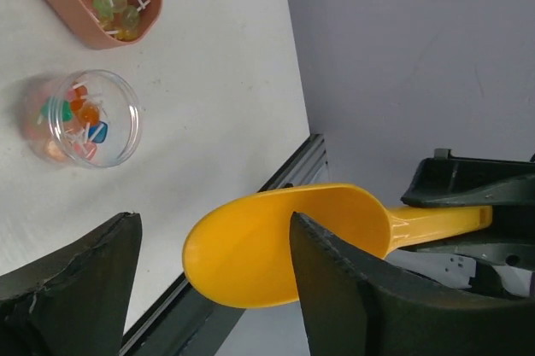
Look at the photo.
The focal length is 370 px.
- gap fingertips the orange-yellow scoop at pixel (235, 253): 37 mm
